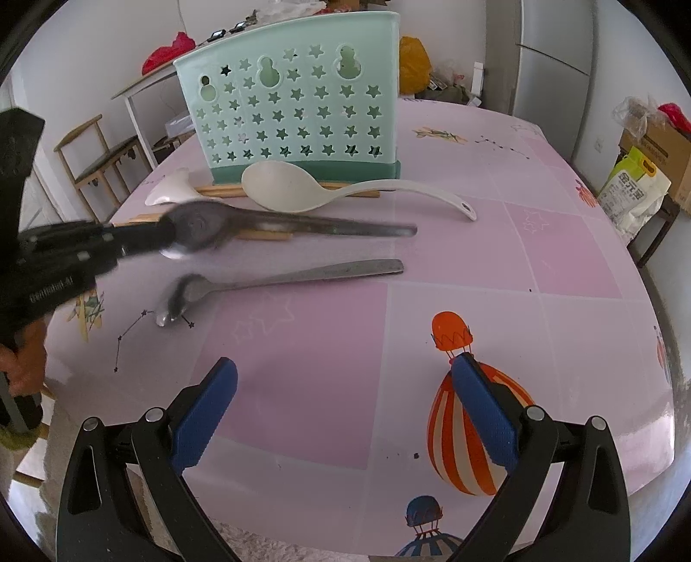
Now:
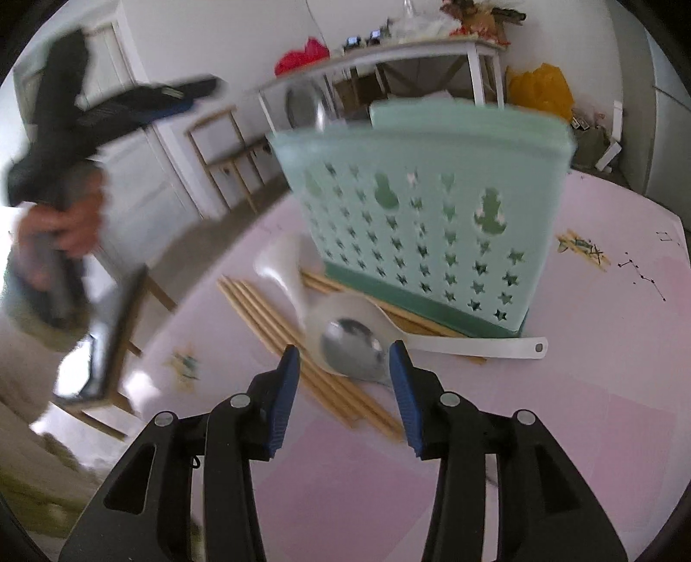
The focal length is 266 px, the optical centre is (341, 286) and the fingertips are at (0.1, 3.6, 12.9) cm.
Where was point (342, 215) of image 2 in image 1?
[232, 108]
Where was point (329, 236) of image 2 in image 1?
[218, 138]
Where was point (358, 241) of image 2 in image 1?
[244, 129]
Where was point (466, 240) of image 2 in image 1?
[333, 90]
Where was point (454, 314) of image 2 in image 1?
[336, 167]
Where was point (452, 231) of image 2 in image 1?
[322, 87]
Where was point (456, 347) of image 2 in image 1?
[351, 189]
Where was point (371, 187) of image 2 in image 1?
[257, 72]
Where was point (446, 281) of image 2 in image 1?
[323, 135]
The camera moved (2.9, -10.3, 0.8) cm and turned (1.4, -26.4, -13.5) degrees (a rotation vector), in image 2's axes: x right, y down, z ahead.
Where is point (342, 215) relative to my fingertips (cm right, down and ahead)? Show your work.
Match in image 1: (232, 108)
Lens distortion: too large to triangulate
Depth ≈ 18.5 cm
Right of the camera = (x - centre x) × depth / focal length = (342 - 341) × 18.5 / 266 = 0.1 cm
Down from the camera = (y - centre y) × depth / focal length = (215 - 286) × 18.5 / 266 = -4.9 cm
From the fingertips = (right, down, depth) - fingertips = (0.1, -4.9, 18.5) - (0.1, 3.6, 12.9) = (0.0, -8.5, 5.6) cm
Between the fingers? no
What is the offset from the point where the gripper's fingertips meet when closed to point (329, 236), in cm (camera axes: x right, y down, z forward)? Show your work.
Match in image 1: (218, 138)
Lens distortion: too large to triangulate
Depth ≈ 21.7 cm
Right of the camera = (x - centre x) × depth / focal length = (329 - 341) × 21.7 / 266 = -1.0 cm
Down from the camera = (y - centre y) × depth / focal length = (236 - 286) × 21.7 / 266 = -4.1 cm
From the fingertips = (right, down, depth) - fingertips = (-1.0, -4.1, 21.7) - (0.1, 3.6, 12.9) = (-1.1, -7.7, 8.8) cm
Between the fingers? no
